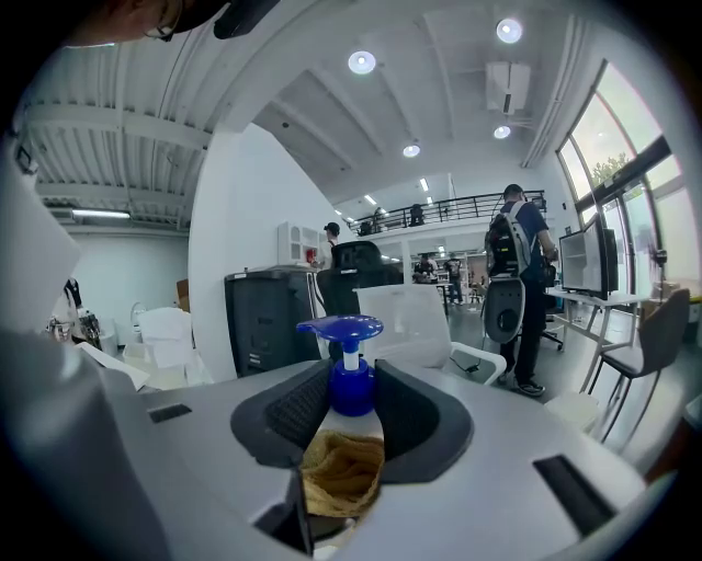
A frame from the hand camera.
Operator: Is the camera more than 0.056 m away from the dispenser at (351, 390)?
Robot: Yes.
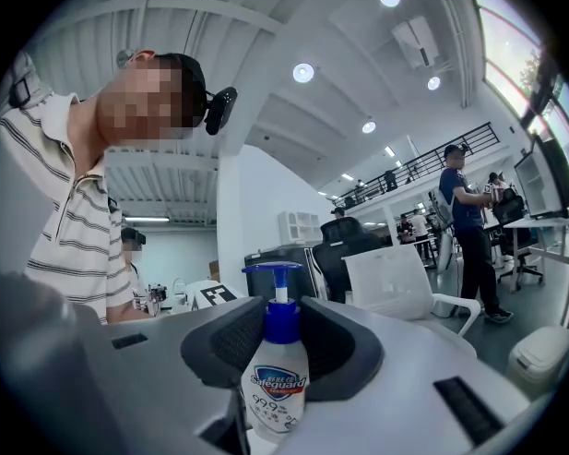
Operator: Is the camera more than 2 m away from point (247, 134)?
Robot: No.
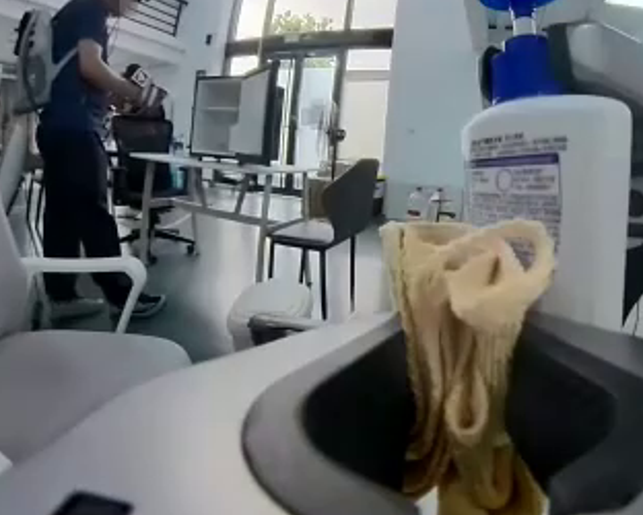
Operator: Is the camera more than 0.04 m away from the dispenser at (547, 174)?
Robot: Yes.
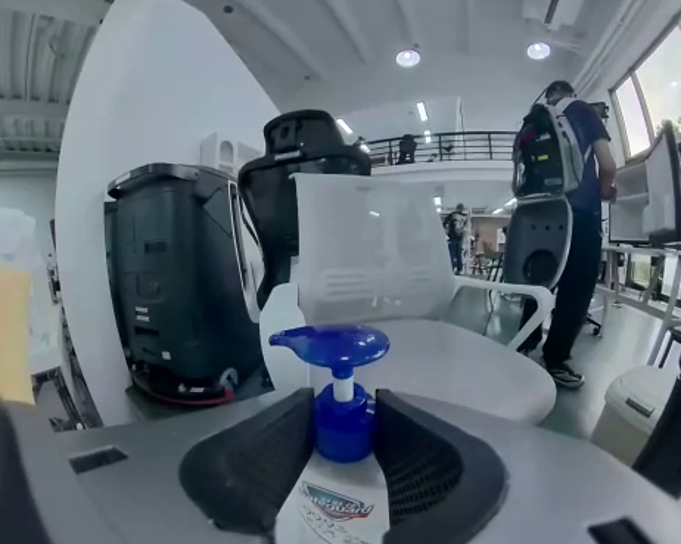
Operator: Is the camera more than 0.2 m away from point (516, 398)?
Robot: Yes.
